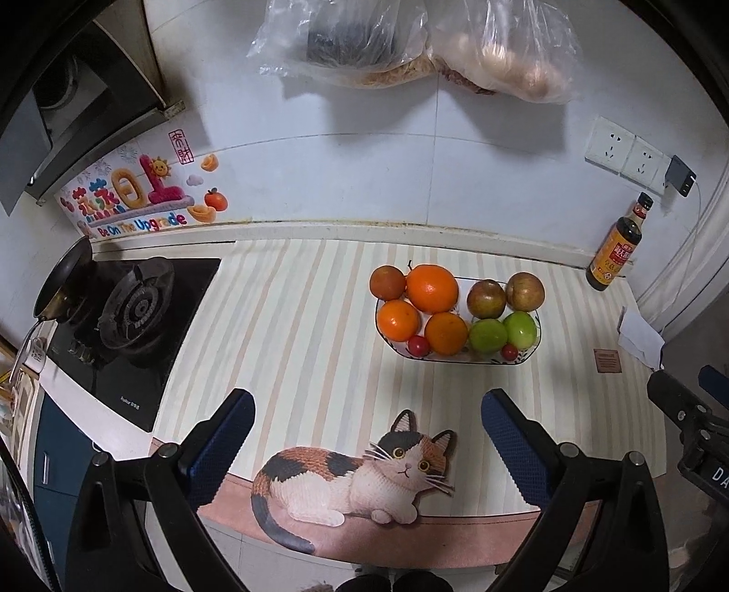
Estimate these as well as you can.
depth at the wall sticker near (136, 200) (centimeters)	49.7
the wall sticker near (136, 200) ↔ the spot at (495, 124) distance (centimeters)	80.4
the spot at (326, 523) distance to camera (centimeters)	28.3
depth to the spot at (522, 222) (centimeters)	45.4
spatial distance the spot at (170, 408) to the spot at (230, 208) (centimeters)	42.0
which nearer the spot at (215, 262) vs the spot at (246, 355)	spot at (246, 355)
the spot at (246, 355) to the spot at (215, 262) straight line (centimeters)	25.6
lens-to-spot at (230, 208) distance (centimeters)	52.6
